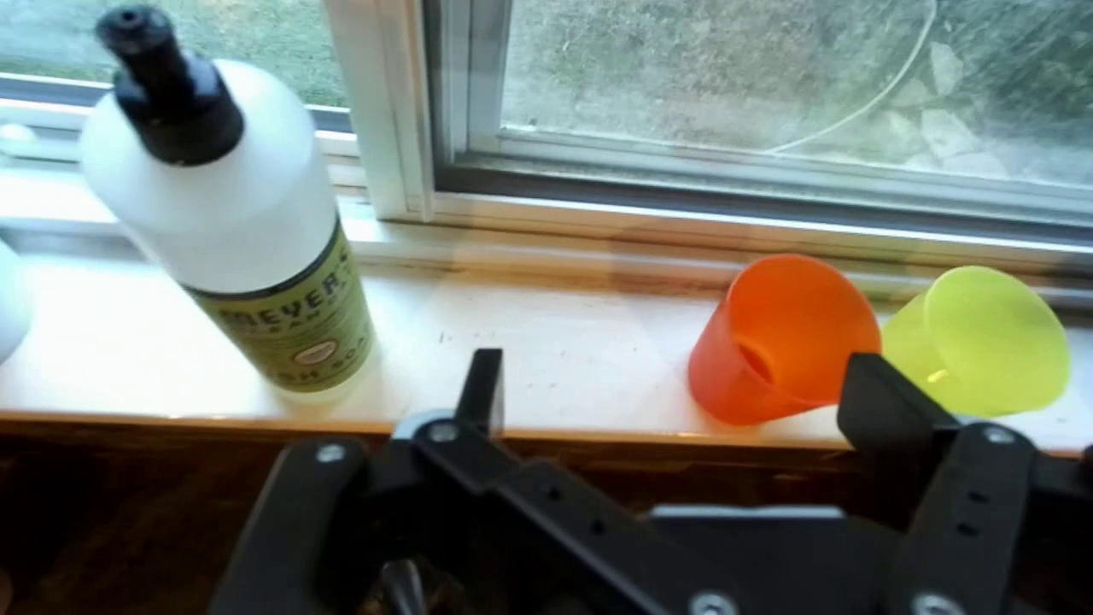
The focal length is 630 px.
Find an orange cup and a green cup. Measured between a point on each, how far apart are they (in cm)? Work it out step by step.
Orange cup: pixel (780, 338), depth ≈ 36.1 cm
Green cup: pixel (982, 342), depth ≈ 33.7 cm
Gap across the image ≈ 10.0 cm
Depth gap = 36.1 - 33.7 = 2.4 cm
Straight-line distance = √(gap across the image² + depth gap²) = √(10.0² + 2.4²) = 10.3 cm
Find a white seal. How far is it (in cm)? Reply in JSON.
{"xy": [556, 367], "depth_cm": 36.1}
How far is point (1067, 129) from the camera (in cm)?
38.2
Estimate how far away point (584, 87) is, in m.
0.35
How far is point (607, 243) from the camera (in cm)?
37.9
